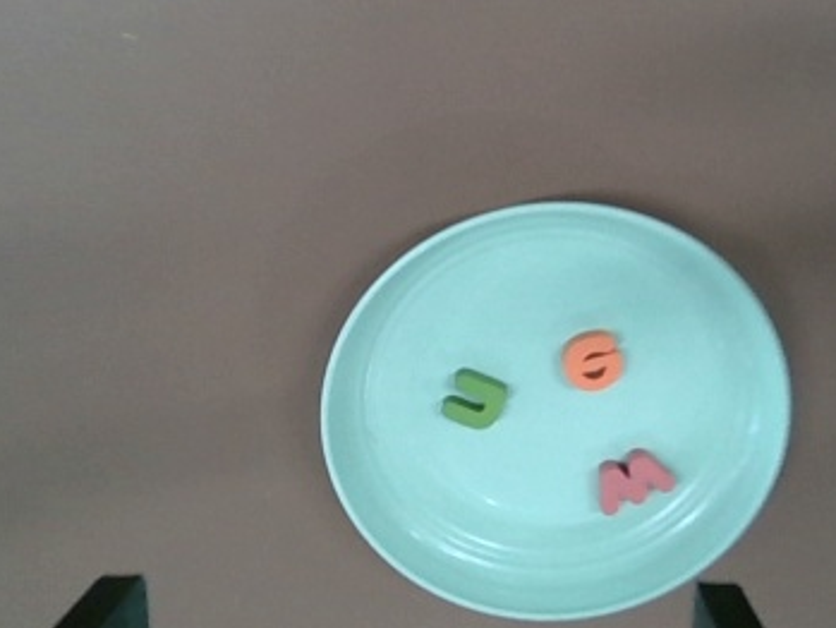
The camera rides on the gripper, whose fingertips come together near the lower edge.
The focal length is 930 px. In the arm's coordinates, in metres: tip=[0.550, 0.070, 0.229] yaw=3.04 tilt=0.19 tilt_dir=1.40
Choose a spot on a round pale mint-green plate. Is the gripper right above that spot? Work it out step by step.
Round pale mint-green plate: at (487, 514)
Where the gripper would land: (463, 247)
Gap right in the image ≈ 0.007 m
Gap up in the image ≈ -0.132 m
Image right, in the arm's axes = (cos(yaw), sin(yaw)) = (cos(3.04), sin(3.04)) = (-0.995, 0.101)
Image up, in the arm's axes = (-sin(yaw), cos(yaw)) = (-0.101, -0.995)
Move = gap right × image right + gap up × image up = 0.007 × (-0.995, 0.101) + (-0.132) × (-0.101, -0.995) = (0.006, 0.132) m
Goal = tip + move = (0.550, 0.070) + (0.006, 0.132) = (0.556, 0.202) m
Distance to move = √(0.006² + 0.132²) = 0.132 m
Lined up (within 0.02 m)? 0.132 ≥ 0.02, so no
